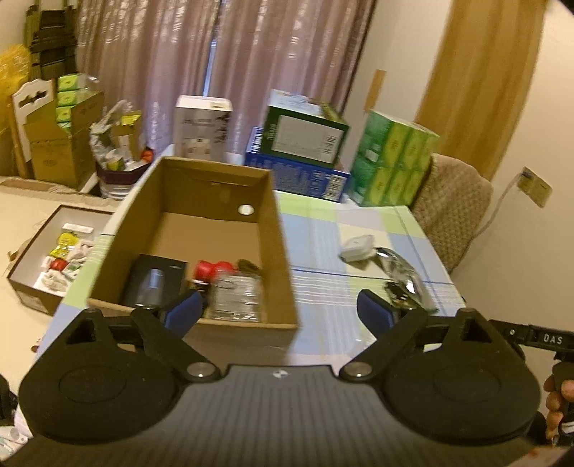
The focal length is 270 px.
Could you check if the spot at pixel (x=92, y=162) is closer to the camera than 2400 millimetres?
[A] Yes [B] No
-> A
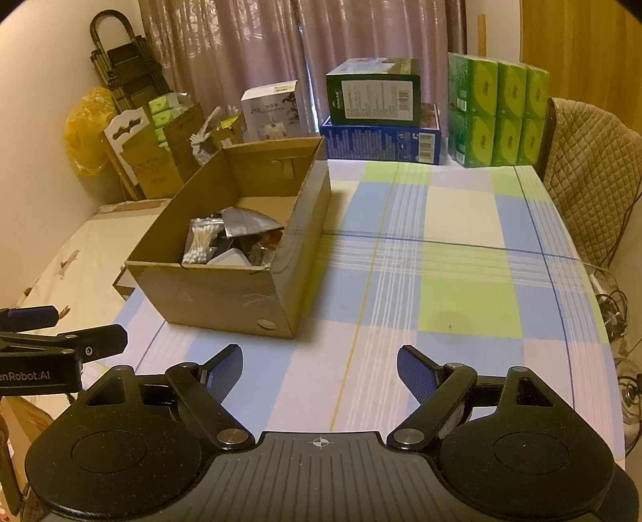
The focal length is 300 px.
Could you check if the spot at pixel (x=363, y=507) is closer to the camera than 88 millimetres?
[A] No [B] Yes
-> B
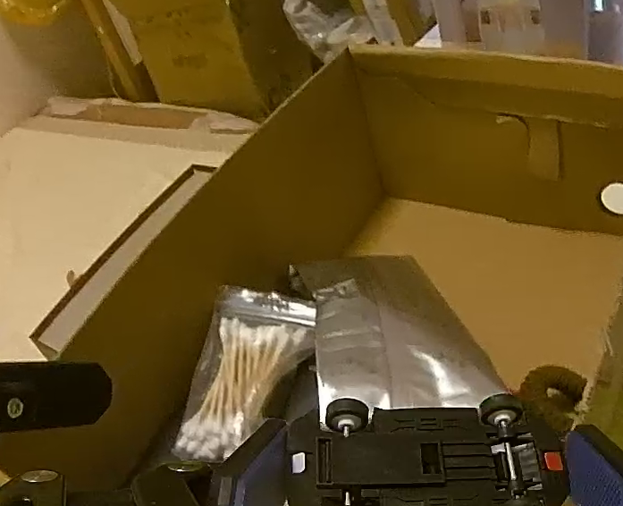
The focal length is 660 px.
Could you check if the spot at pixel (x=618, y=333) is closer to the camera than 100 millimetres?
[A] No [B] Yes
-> A
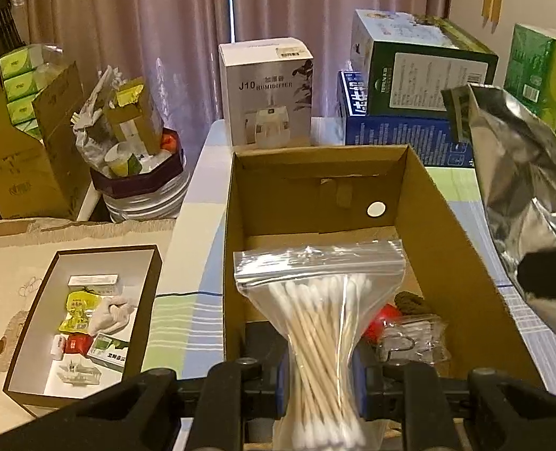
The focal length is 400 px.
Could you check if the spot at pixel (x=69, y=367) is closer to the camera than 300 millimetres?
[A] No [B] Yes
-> A
